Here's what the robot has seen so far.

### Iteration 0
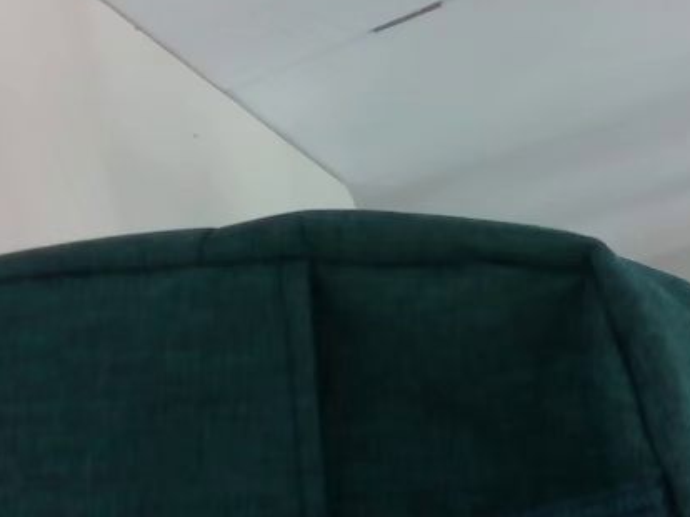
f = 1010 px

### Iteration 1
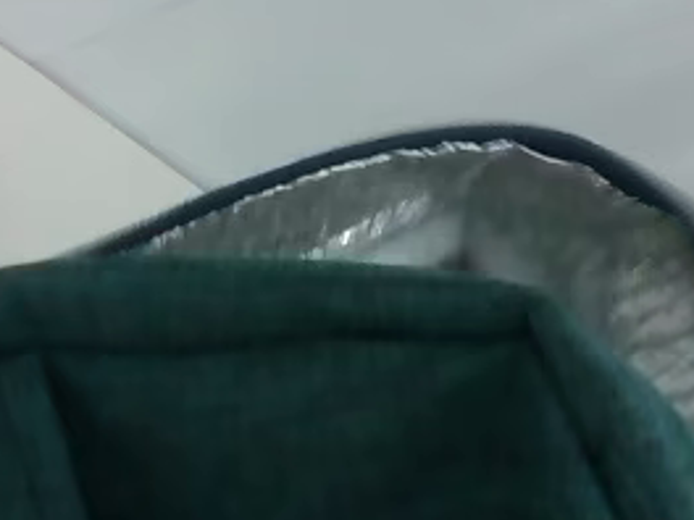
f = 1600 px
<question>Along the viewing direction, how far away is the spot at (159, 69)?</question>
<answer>About 69.1 cm.</answer>
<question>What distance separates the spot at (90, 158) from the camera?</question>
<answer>About 71.1 cm.</answer>
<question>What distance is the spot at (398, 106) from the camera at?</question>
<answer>About 79.7 cm.</answer>
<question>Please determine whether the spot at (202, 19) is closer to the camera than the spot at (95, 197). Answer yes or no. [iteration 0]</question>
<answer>No.</answer>
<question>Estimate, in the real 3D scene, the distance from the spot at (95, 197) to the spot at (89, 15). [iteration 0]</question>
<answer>About 11.1 cm.</answer>
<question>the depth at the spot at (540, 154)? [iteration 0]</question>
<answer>About 90.5 cm.</answer>
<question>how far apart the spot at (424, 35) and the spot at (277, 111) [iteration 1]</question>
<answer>About 8.3 cm.</answer>
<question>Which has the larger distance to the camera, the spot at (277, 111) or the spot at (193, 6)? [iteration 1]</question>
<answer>The spot at (277, 111).</answer>
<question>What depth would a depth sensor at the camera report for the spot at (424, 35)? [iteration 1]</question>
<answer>About 72.2 cm.</answer>
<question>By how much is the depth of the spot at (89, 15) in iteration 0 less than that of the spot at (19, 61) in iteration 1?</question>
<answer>14.6 cm.</answer>
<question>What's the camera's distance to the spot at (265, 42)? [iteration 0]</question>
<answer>About 60.8 cm.</answer>
